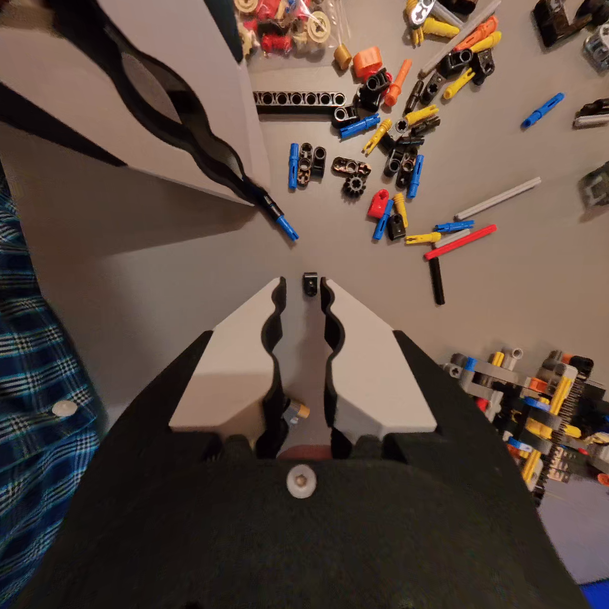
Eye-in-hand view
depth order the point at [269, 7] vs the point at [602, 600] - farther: the point at [602, 600]
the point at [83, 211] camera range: 15.2 centimetres
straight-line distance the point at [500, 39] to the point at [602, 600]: 40.4 centimetres
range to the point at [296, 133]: 15.2 centimetres
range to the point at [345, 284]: 16.6 centimetres
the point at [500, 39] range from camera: 15.0 centimetres
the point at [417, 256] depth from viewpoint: 16.6 centimetres
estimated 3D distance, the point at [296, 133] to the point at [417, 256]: 10.6 centimetres
